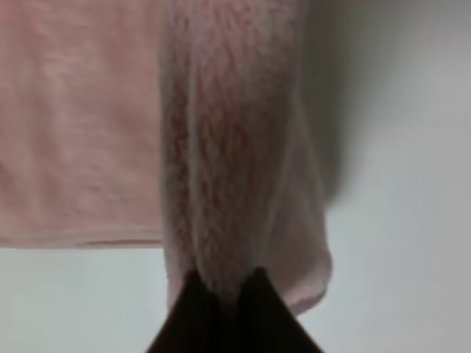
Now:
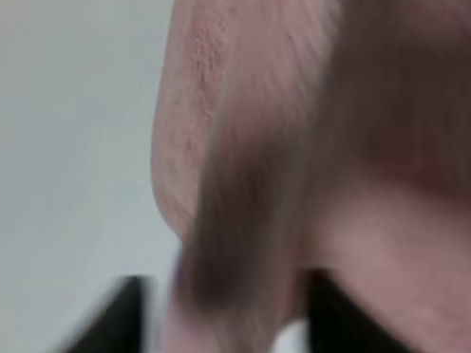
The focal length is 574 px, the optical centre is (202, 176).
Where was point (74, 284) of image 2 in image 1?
out of view
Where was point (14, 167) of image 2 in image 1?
out of view
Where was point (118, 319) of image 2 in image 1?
on the gripper
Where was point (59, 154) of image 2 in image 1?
out of view
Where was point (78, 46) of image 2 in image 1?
out of view
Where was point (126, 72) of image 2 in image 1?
out of view
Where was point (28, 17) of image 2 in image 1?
out of view
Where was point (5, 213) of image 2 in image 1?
out of view
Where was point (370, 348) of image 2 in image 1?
on the gripper
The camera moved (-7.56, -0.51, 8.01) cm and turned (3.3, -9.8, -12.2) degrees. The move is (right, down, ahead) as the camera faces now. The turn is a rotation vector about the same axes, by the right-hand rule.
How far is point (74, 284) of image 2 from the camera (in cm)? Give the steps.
Match in image 1: out of view, so can't triangulate
Estimated depth ≈ 25.3 cm
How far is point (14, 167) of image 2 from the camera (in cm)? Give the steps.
Match in image 1: out of view, so can't triangulate
Estimated depth ≈ 25.4 cm
